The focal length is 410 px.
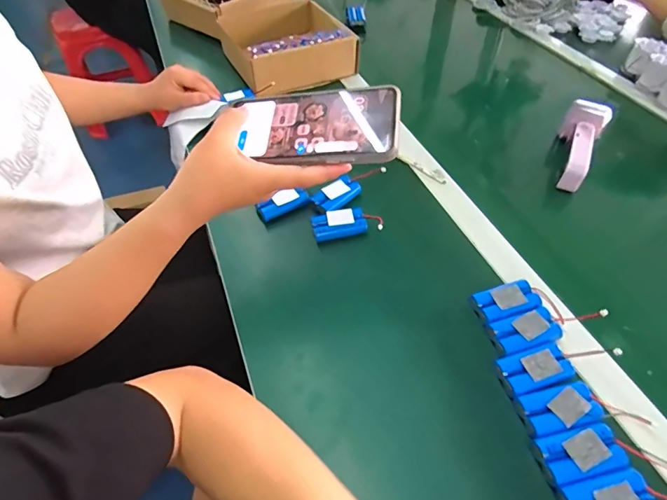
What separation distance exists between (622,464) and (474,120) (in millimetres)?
1179

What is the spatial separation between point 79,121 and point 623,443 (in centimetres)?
87.0

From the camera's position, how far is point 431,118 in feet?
4.543

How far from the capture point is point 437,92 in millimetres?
1325

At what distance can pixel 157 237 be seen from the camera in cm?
37.1

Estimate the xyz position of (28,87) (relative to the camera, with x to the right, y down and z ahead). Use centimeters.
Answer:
(-35.2, -18.8, 47.1)

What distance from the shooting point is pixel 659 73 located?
2.330 feet

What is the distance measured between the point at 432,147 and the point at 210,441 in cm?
132.4

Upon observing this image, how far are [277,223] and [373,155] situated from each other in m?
0.226

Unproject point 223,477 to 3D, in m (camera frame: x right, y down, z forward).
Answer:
(-0.082, 0.169, 0.302)

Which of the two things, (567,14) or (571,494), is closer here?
(571,494)

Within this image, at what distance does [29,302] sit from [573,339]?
515 mm

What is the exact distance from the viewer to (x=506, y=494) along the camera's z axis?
14.10 inches

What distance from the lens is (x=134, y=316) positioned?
1.781 feet

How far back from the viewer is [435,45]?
1233 millimetres

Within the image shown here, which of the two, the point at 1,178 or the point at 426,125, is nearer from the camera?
the point at 1,178

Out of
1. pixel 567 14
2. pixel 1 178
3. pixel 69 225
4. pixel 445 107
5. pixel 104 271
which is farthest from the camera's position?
pixel 445 107

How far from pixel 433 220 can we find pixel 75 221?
0.454m

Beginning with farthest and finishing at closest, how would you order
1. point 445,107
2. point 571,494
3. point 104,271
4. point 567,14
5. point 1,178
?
point 445,107 → point 567,14 → point 1,178 → point 104,271 → point 571,494

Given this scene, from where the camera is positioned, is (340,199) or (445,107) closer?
(340,199)

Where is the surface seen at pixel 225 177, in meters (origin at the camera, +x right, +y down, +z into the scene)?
(-0.093, -0.063, 0.354)

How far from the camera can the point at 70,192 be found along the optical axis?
496mm

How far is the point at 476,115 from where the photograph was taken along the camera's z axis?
131.4 cm
